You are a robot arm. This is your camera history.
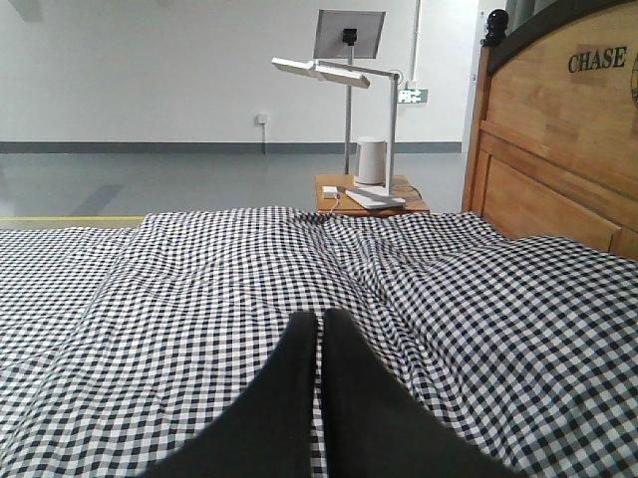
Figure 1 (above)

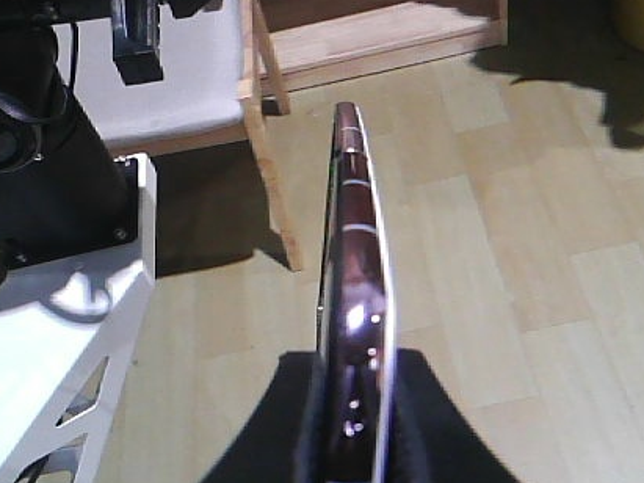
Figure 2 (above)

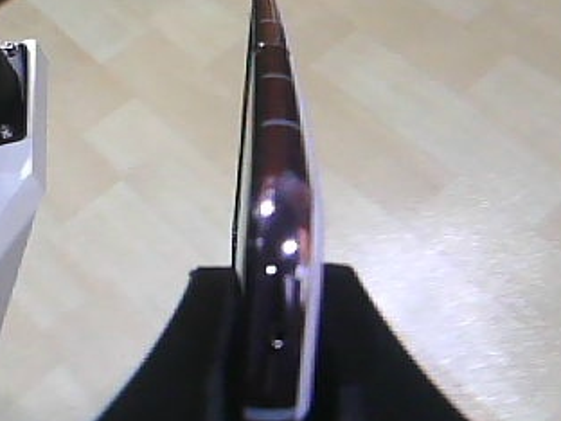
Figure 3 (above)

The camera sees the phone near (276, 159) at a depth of 11 centimetres.
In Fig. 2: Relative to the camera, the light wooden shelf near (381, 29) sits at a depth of 180 centimetres.
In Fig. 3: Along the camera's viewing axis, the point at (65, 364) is 133 centimetres out.
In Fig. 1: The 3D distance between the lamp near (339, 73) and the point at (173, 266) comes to 77 centimetres.
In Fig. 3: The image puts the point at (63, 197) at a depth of 150 centimetres.
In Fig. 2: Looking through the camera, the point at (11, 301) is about 52 centimetres away.
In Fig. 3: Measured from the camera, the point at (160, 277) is 139 centimetres away.
